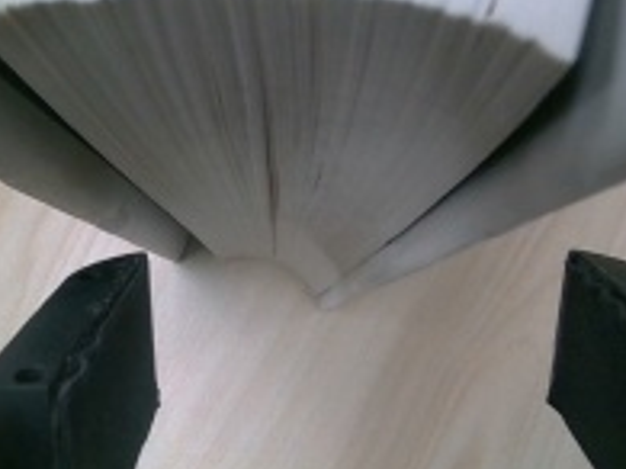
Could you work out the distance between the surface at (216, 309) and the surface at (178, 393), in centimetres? 3.2 cm.
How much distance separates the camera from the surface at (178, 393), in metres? 0.240 m.
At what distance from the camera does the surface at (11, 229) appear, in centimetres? 25.1 cm.
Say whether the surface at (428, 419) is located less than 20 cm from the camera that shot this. No.
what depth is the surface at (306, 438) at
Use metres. 0.236 m.
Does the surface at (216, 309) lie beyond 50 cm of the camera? No.
